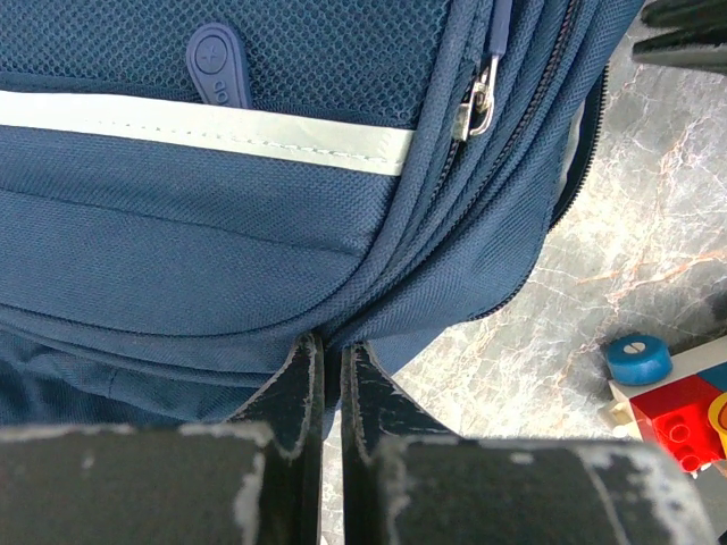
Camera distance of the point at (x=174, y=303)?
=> 135mm
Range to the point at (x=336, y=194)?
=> 113mm
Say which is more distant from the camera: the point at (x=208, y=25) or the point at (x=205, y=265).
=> the point at (x=205, y=265)
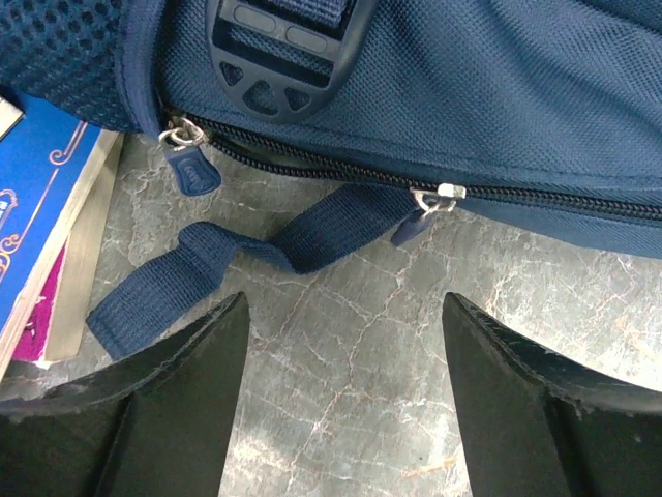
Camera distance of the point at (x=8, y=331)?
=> 150mm
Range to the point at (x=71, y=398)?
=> 70mm
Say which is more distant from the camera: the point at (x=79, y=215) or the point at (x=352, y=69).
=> the point at (x=79, y=215)
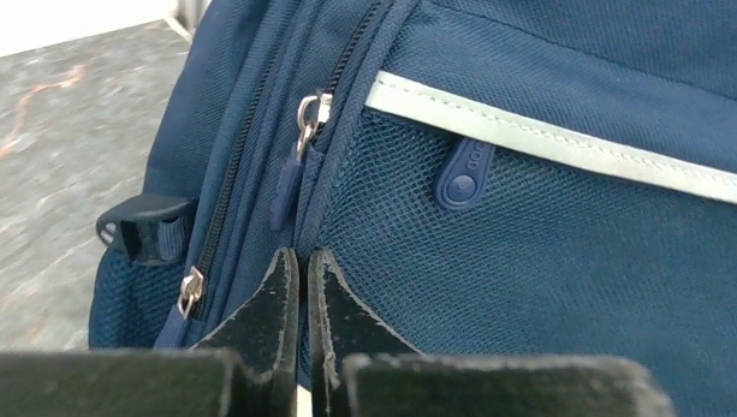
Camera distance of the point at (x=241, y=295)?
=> 165mm
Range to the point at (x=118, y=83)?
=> 494mm
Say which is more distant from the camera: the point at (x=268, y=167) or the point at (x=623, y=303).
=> the point at (x=623, y=303)
